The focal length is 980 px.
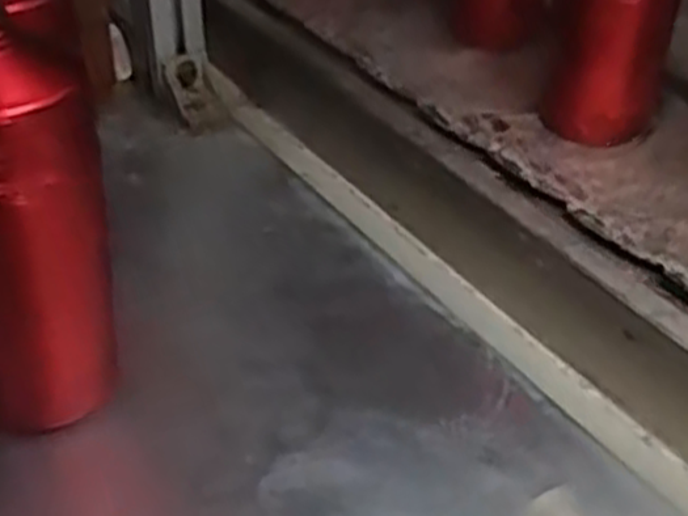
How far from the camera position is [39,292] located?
0.439 meters

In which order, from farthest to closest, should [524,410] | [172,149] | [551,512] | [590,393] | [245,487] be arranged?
[172,149], [590,393], [524,410], [245,487], [551,512]

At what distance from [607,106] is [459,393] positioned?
10.84 inches

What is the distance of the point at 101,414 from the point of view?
49.9 cm

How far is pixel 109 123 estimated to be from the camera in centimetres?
72.4

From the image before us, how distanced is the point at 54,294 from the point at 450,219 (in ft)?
1.014

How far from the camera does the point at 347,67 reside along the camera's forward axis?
751mm

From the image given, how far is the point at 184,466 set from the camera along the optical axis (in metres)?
0.474

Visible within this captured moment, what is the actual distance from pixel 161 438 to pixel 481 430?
6.33 inches

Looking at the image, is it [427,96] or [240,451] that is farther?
[427,96]

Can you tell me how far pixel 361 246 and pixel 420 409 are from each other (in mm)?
144

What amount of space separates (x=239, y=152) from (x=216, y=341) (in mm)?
209

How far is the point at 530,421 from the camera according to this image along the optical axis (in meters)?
0.503

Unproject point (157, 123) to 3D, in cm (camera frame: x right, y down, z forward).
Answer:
(-13.9, -10.0, 73.0)

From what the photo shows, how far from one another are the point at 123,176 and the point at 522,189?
266mm

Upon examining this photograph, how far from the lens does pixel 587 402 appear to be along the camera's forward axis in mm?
570

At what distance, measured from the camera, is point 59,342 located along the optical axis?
0.462m

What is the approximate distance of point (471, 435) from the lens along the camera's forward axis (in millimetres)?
496

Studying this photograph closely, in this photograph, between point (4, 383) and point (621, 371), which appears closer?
point (4, 383)

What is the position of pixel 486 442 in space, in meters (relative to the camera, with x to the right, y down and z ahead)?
(0.072, 0.092, 0.493)

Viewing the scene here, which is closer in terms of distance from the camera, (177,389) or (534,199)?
(177,389)

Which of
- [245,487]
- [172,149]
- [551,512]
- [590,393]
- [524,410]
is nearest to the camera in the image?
[551,512]

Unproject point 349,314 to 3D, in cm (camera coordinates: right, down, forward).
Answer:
(0.3, 3.3, 57.6)
